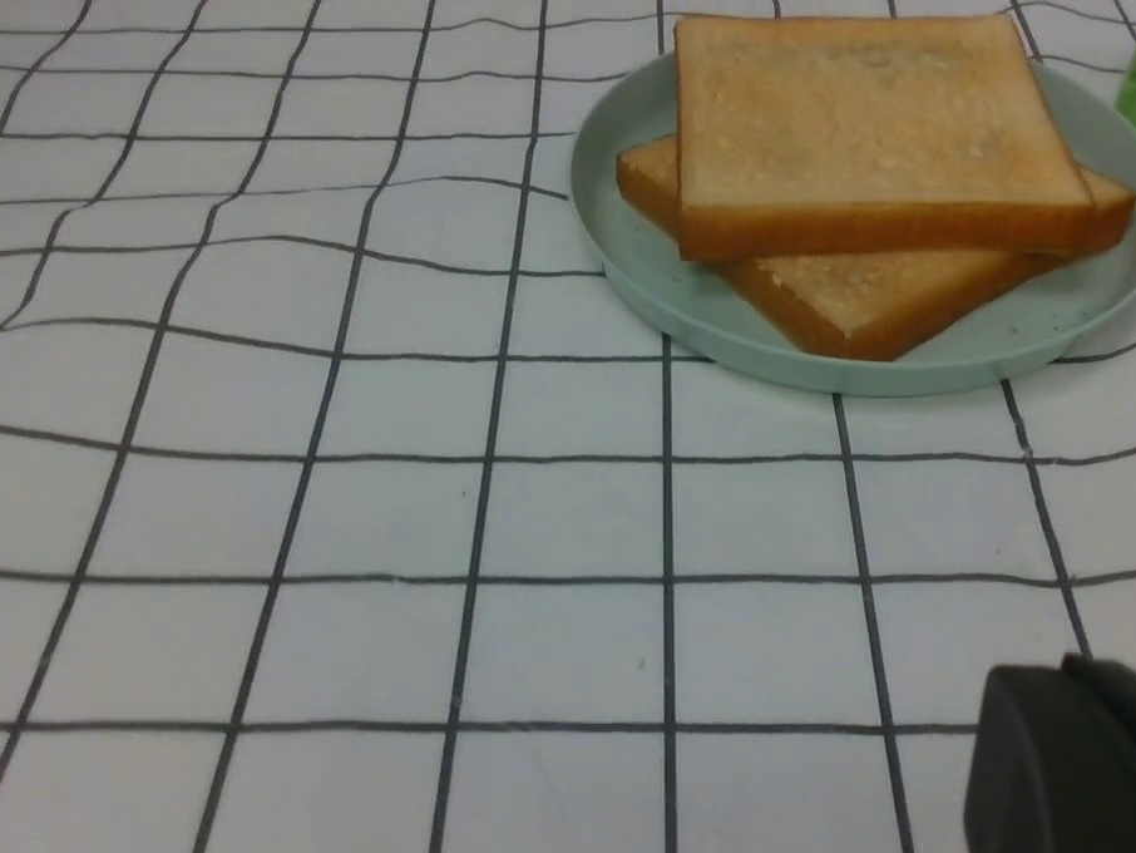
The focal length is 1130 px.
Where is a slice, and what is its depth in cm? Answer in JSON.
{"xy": [870, 139], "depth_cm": 34.0}
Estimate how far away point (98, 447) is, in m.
0.301
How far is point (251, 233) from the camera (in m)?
0.358
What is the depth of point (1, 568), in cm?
27.7
